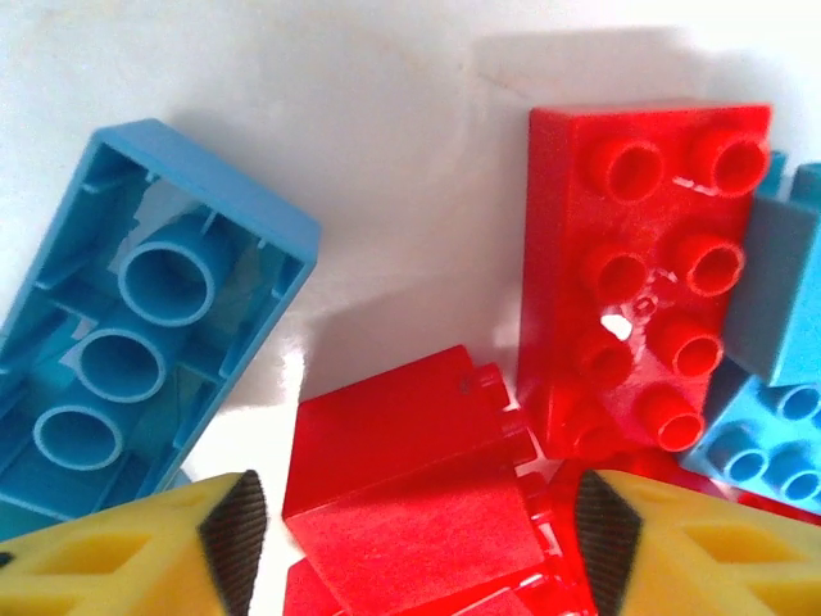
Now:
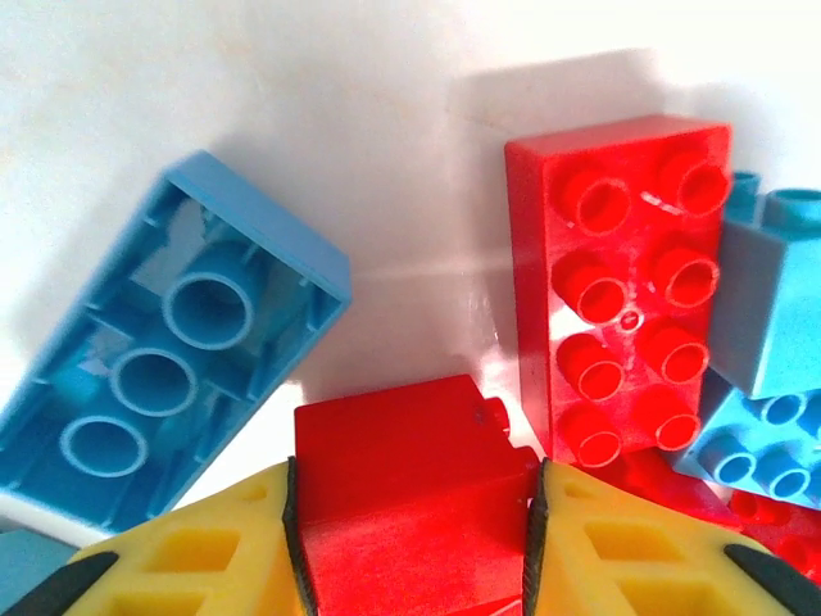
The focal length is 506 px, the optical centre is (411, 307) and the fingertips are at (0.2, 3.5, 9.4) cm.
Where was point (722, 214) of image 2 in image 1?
[753, 197]
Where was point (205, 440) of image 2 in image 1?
[185, 425]
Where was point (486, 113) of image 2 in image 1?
[502, 74]
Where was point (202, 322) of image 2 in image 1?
[164, 299]
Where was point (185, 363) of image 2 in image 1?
[150, 343]
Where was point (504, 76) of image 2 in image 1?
[523, 36]
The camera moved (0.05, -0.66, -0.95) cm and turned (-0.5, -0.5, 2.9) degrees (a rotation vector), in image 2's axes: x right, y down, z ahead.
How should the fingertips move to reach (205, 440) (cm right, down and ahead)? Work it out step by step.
Same point in image 1: (185, 425)
Lens distortion: small
Without the rotation = (185, 425) rotated by (0.5, 0.5, -2.9) degrees = (197, 431)
Shift in y = 431 − 440 = -9 px, too small to triangulate
Depth by eye ≈ 9.0 cm
Right of the camera = (x − centre x) × depth ÷ focal length = (205 − 411) × 9.0 ÷ 506 = -3.7 cm
Down from the camera = (y − centre y) × depth ÷ focal length = (440 − 307) × 9.0 ÷ 506 = 2.4 cm
From the fingertips = (right, down, depth) − fingertips = (-3.7, 2.4, 9.0) − (0.2, 3.5, 9.4) = (-3.9, -1.1, -0.4) cm
Would closing now pinch that exact spot? maybe
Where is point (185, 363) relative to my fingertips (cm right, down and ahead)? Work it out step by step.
Same point in image 1: (150, 343)
Lens distortion: small
Without the rotation = (150, 343) rotated by (0.5, 0.5, -2.9) degrees = (158, 351)
Shift in x = 158 − 185 = -27 px
Pixels from centre = 158 − 411 = -253 px
Depth = (focal length × move right − pixels from centre × move ahead) ÷ shift = (506 × 0.05 − (-253) × (-0.95)) ÷ (-27) = (25.3 − 240.35) ÷ (-27) = -215.05 ÷ (-27) = 8.0 cm
Right of the camera = (x − centre x) × depth ÷ focal length = (185 − 411) × 8.0 ÷ 506 = -3.6 cm
Down from the camera = (y − centre y) × depth ÷ focal length = (363 − 307) × 8.0 ÷ 506 = 0.9 cm
From the fingertips = (right, down, depth) − fingertips = (-3.6, 0.9, 8.0) − (0.2, 3.5, 9.4) = (-3.8, -2.6, -1.4) cm
Would closing now pinch that exact spot? no
